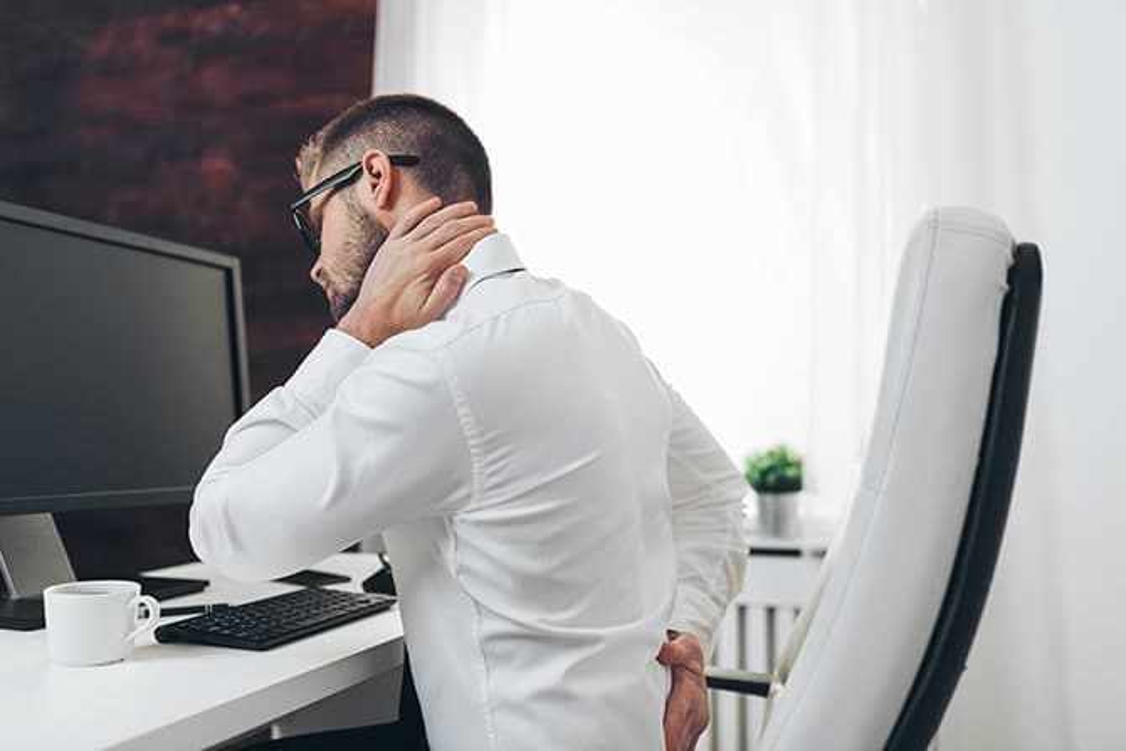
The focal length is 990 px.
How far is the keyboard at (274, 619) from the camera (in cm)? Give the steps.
Opposite edges: (158, 643), (393, 597)
Real size ≈ 25.9 cm
Apparent size = √((393 - 158)² + (643 - 597)²) = 239 px
Distance from the camera = focal length × real size / apparent size = 990 × 25.9 / 239 = 107.3 cm
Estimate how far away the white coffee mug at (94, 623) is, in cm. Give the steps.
Opposite edges: (45, 618), (160, 618)
Real size ≈ 10.7 cm
Apparent size = 160 - 45 = 115 px
Distance from the camera = focal length × real size / apparent size = 990 × 10.7 / 115 = 92.1 cm
